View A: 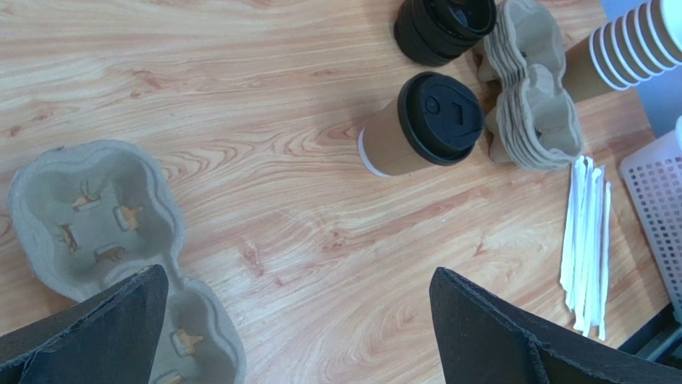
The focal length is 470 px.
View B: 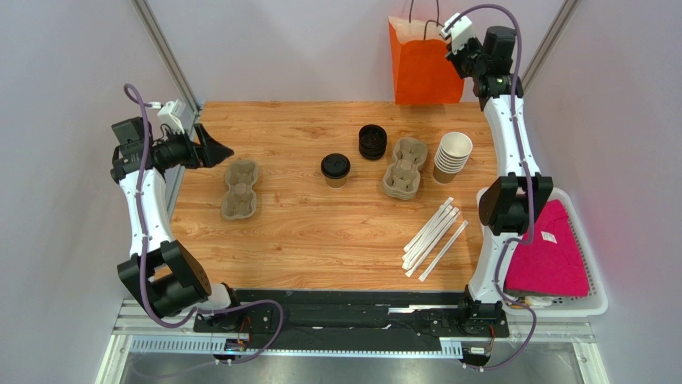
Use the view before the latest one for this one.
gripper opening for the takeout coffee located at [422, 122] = 3.1 inches.
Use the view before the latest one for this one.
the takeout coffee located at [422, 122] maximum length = 4.5 inches.
